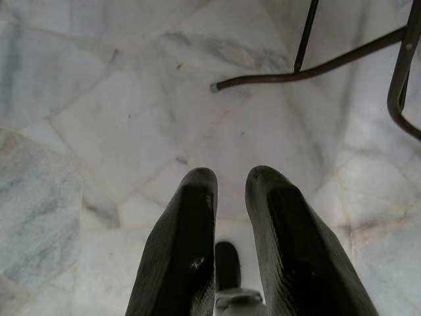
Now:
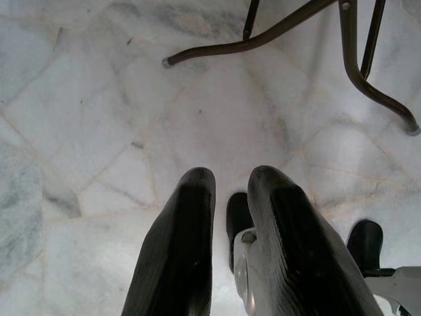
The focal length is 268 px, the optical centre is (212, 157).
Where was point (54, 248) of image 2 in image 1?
[88, 259]
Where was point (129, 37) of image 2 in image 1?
[179, 62]
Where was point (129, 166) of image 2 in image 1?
[172, 180]
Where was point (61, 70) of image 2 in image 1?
[112, 87]
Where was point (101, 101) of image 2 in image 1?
[149, 117]
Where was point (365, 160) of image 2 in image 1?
[393, 187]
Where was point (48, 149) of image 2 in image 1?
[92, 159]
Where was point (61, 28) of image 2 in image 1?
[116, 50]
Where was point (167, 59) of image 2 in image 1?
[216, 84]
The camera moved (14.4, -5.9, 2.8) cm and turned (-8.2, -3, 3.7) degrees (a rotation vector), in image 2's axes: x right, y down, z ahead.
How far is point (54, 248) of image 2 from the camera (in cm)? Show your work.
Match in image 1: (88, 259)
Lens distortion: small
With the camera's turn undone = (88, 259) rotated by (8.2, 3, -3.7) degrees = (115, 222)
Parallax in x = 115 - 54 = 61 px
Pixels from centre = 115 - 212 = -97 px
Depth = (focal length * move right - pixels from centre * move ahead) / parallax = (268 * 14.4 - (-97) * 2.8) / 61 = (3859.2 - (-271.6)) / 61 = 4130.8 / 61 = 67.7 cm
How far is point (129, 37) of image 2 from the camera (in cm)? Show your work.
Match in image 1: (179, 62)
Lens distortion: small
With the camera's turn undone = (179, 62) rotated by (8.2, 3, -3.7) degrees = (184, 19)
Parallax in x = 184 - 129 = 55 px
Pixels from centre = 184 - 212 = -28 px
Depth = (focal length * move right - pixels from centre * move ahead) / parallax = (268 * 14.4 - (-28) * 2.8) / 55 = (3859.2 - (-78.4)) / 55 = 3937.6 / 55 = 71.6 cm
